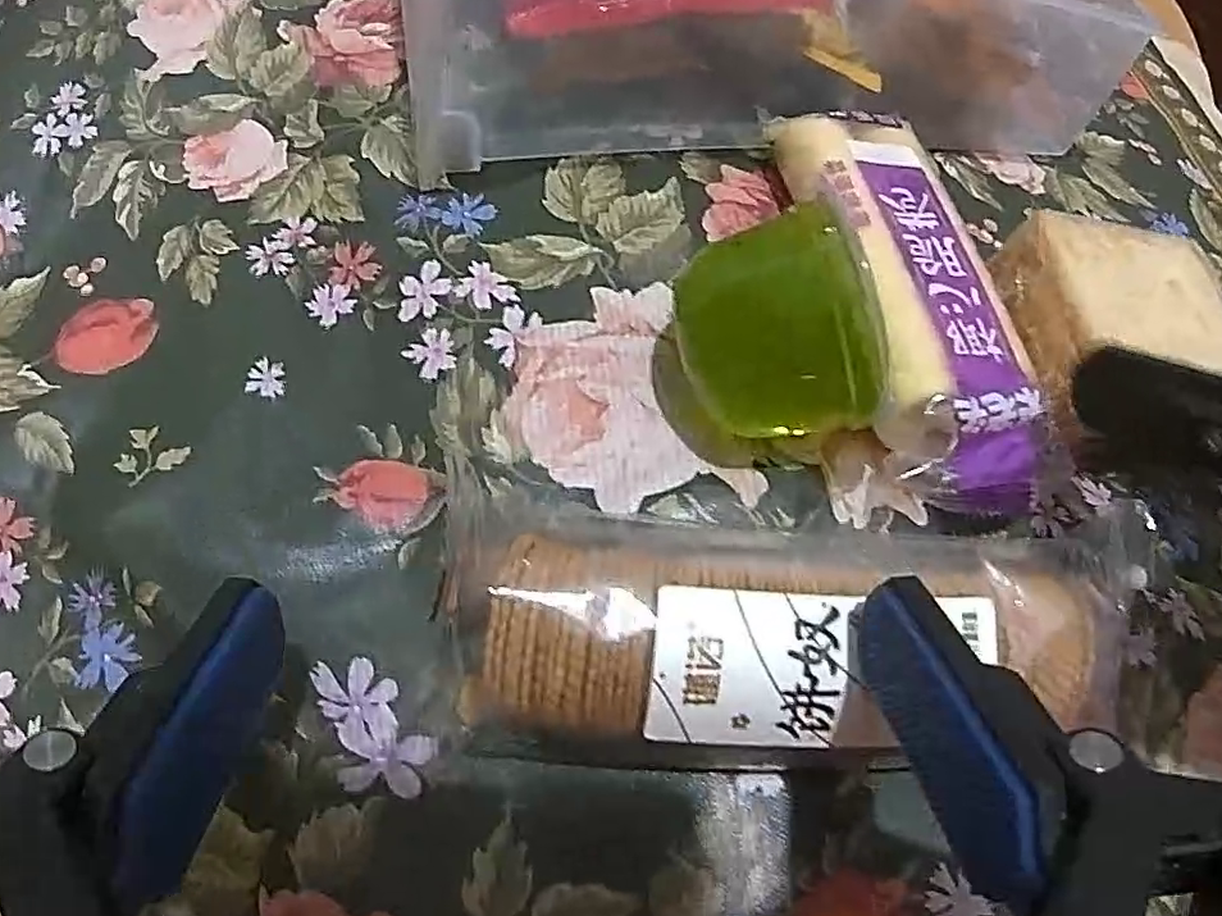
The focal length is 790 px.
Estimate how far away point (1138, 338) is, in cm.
15.3
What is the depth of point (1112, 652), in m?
0.13
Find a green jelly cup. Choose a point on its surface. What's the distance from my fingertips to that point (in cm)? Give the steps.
Where the fingertips would meet: pixel (573, 577), depth ~ 13.1 cm
Green jelly cup: pixel (775, 315), depth ~ 14.6 cm
Ahead = object depth - fingertip depth = 14.6 - 13.1 = 1.5 cm
Right of the fingertips ~ 3.8 cm
Down from the fingertips ~ -4.5 cm
Straight-line distance = sqrt(ahead**2 + right**2 + down**2) = sqrt(1.5**2 + 3.8**2 + (-4.5)**2) = 6.1 cm
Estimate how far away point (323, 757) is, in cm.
12.2
